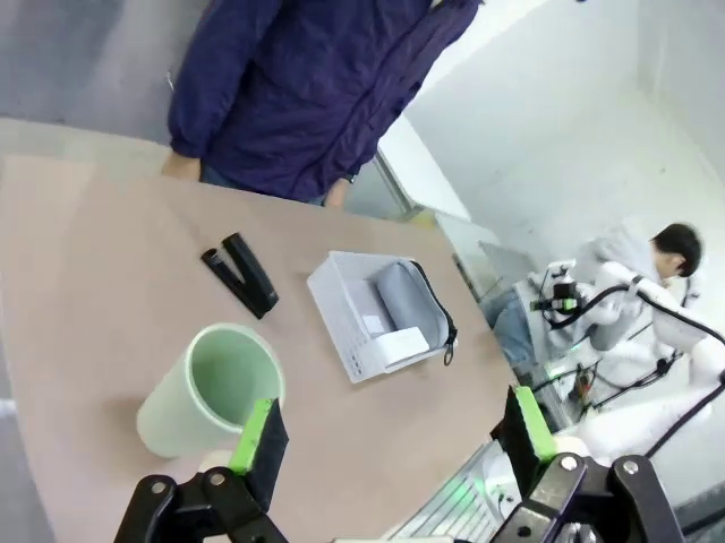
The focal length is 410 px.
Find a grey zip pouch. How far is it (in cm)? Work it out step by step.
Pixel: (411, 302)
Opposite edges: (398, 327), (440, 302)
Apparent size = √((440 - 398)² + (327 - 302)²) = 49 px
True size ≈ 9.9 cm
Depth = focal length × true size / apparent size = 410 × 9.9 / 49 = 82.8 cm
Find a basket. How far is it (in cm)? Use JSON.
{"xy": [351, 306], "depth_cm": 62.5}
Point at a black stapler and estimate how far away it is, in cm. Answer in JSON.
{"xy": [255, 291], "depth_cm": 54.3}
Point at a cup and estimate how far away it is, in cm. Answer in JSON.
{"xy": [199, 406], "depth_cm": 26.3}
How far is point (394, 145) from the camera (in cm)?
152.8
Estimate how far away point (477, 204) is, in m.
3.323
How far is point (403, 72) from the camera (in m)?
0.704
